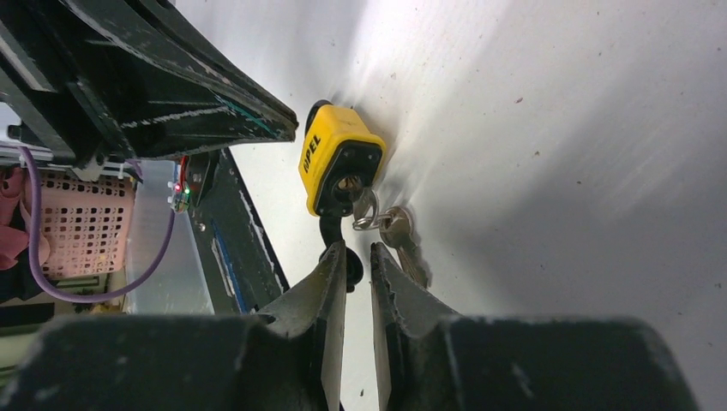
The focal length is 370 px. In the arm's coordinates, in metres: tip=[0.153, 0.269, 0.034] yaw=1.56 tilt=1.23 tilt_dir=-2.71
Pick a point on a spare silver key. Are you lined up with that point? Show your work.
Spare silver key: at (403, 244)
Going straight down, the gripper lands at: (403, 249)
Offset right in the picture ≈ 0.001 m
Offset up in the picture ≈ 0.003 m
Picture right, in the arm's axes = (cos(yaw), sin(yaw)) = (cos(1.56), sin(1.56)) = (0.011, 1.000)
Picture up, in the arm's axes = (-sin(yaw), cos(yaw)) = (-1.000, 0.011)
Move = offset right × picture right + offset up × picture up = 0.001 × (0.011, 1.000) + 0.003 × (-1.000, 0.011) = (-0.003, 0.001) m
New position = tip + move = (0.153, 0.269) + (-0.003, 0.001) = (0.150, 0.270) m
Distance to move = √((-0.003)² + 0.001²) = 0.003 m
Lined up (within 0.02 m)? 0.003 < 0.02, so yes
